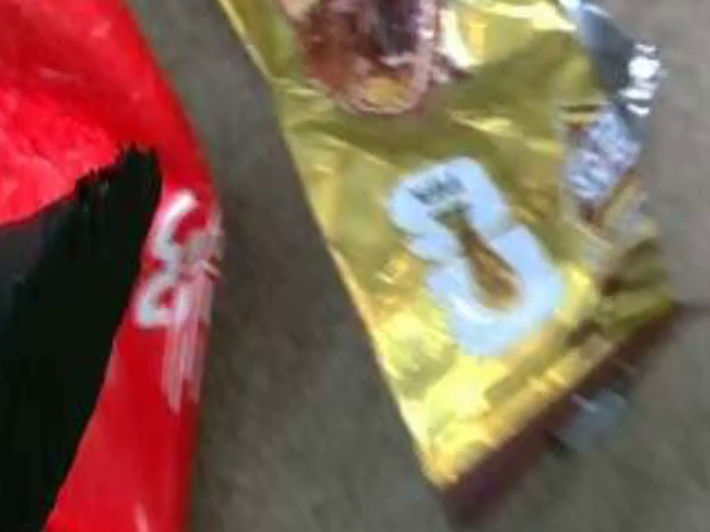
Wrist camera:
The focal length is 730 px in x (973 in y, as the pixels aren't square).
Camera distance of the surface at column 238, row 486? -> The depth is 148 millimeters.
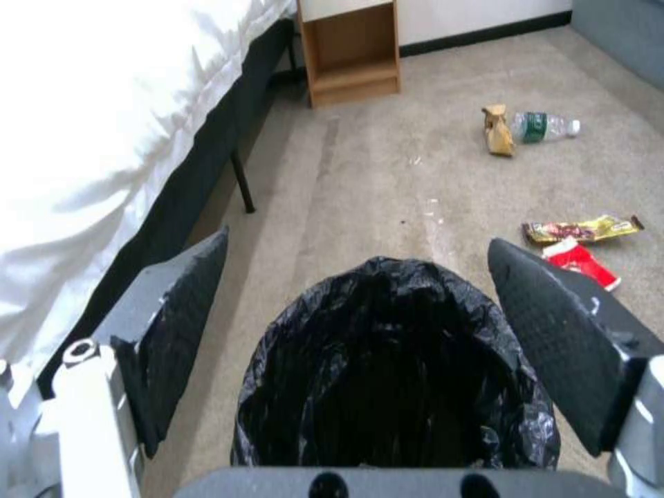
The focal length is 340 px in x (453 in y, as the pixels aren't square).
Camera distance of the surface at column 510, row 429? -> The depth is 287 millimeters.
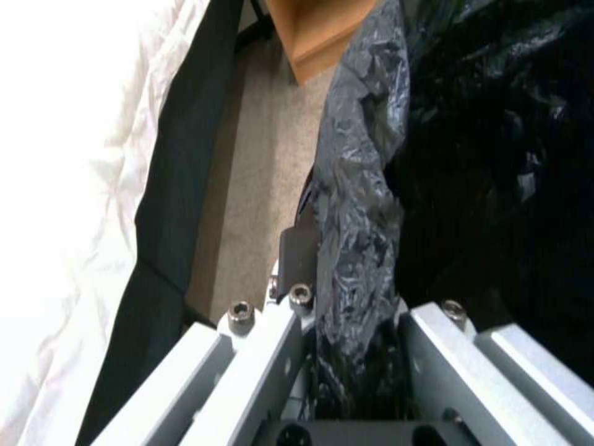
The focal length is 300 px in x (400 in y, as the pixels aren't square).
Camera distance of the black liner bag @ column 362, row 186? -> The depth is 86 millimeters.
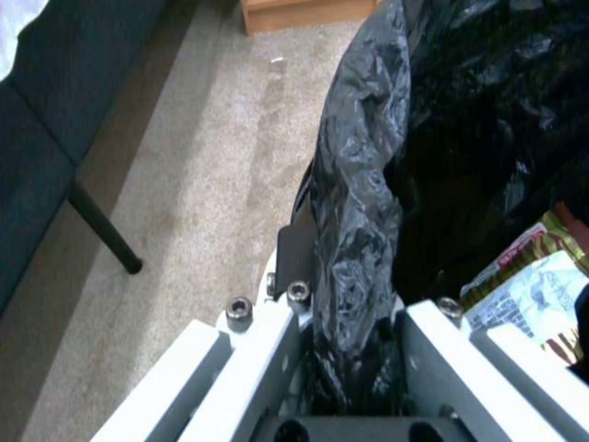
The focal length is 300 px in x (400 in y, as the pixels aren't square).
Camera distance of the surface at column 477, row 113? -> The depth is 181 millimeters.
